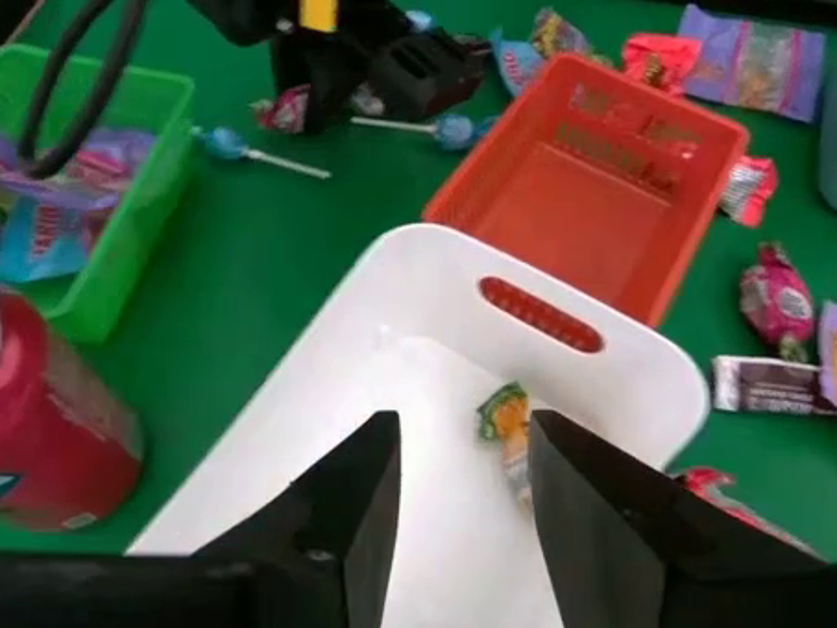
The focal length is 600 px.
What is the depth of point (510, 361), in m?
0.279
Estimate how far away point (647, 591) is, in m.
0.062
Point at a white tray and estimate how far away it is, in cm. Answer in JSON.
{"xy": [411, 350], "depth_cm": 29.9}
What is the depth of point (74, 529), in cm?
25.8
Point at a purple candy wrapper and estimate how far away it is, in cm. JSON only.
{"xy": [760, 67], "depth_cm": 40.2}
